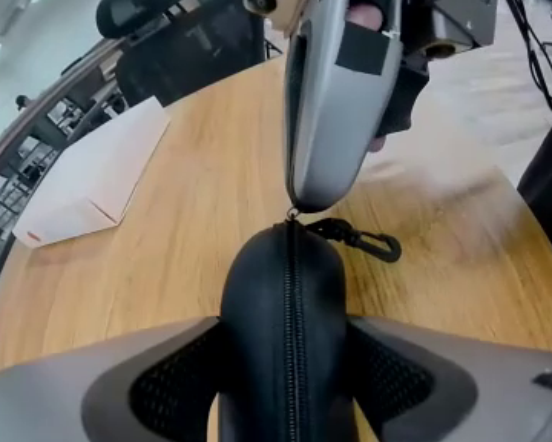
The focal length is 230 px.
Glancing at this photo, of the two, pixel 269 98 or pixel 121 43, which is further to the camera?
pixel 121 43

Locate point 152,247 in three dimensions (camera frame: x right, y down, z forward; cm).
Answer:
(-12.9, 2.9, 22.7)

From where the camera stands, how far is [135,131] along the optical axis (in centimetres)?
31.2

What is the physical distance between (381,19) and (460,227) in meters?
0.14

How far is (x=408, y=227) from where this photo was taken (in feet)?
0.49

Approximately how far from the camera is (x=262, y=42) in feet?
1.59

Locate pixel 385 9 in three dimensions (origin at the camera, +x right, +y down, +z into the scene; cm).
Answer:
(4.2, -8.1, 6.4)

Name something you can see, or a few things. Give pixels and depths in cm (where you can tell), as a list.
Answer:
- small black clip (364,240): 15.5 cm
- case (287,396)
- wooden tabletop (144,258): 22.2 cm

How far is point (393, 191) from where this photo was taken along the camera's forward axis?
0.547 feet

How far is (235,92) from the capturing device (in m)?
0.36

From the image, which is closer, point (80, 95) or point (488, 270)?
point (488, 270)

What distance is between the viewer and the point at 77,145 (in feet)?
1.30

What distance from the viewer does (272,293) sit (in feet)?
0.32

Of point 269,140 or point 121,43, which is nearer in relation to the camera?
point 269,140

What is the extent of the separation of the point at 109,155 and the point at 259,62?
44.2 centimetres

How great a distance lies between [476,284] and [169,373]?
0.543 ft

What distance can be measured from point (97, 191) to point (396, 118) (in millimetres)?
315

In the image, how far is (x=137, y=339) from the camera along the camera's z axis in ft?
0.26
